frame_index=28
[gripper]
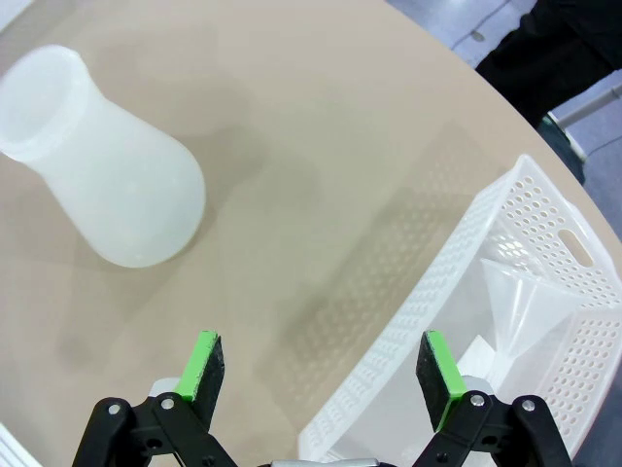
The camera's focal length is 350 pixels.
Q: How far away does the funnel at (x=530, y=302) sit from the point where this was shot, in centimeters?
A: I'd estimate 30.0 centimeters.
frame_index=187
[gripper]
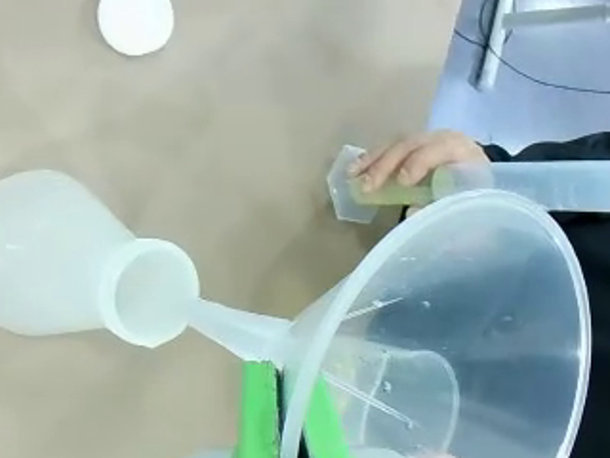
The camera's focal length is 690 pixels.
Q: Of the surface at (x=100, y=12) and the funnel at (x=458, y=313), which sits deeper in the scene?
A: Probably the surface at (x=100, y=12).
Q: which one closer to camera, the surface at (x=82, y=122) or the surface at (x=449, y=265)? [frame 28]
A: The surface at (x=82, y=122).
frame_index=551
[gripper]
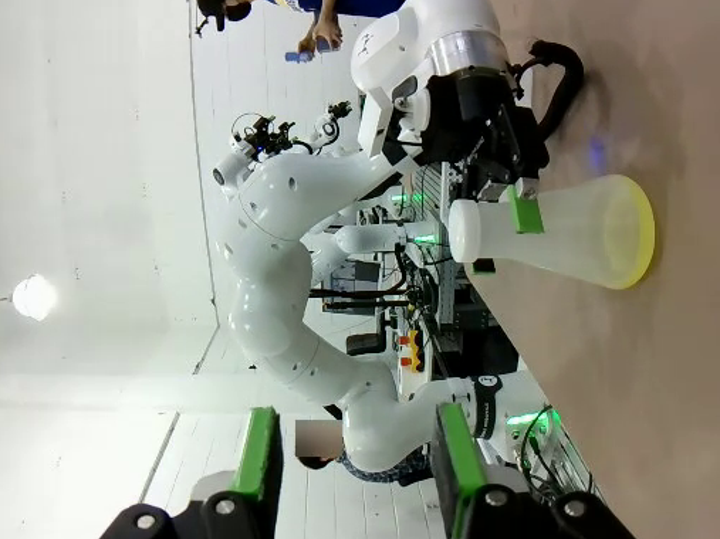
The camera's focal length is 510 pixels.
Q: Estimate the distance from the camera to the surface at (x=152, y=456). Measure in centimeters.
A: Roughly 291.6 centimeters.
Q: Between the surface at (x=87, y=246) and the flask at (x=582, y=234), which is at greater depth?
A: The surface at (x=87, y=246).
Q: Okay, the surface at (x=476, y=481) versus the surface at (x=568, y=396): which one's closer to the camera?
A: the surface at (x=476, y=481)
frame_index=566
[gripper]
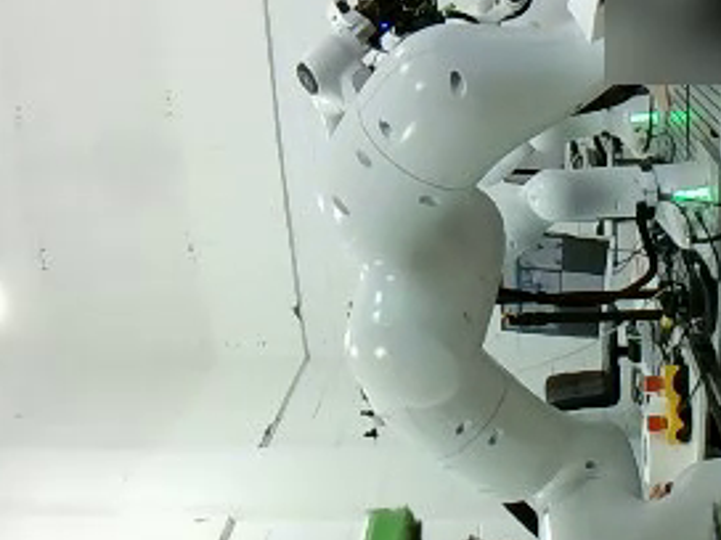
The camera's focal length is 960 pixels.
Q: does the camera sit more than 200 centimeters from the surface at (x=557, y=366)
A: yes
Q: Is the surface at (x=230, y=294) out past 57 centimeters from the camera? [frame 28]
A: no
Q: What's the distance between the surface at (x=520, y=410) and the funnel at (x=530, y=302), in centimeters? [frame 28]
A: Just about 27.0 centimeters.
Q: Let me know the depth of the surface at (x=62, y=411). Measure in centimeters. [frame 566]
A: The depth is 430.1 centimeters.
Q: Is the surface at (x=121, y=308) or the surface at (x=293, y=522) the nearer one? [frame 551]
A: The surface at (x=293, y=522) is the nearer one.
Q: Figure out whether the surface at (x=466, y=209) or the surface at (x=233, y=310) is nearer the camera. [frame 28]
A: The surface at (x=233, y=310) is nearer the lens.
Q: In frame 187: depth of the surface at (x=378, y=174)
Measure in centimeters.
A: I'd say 50.1 centimeters.
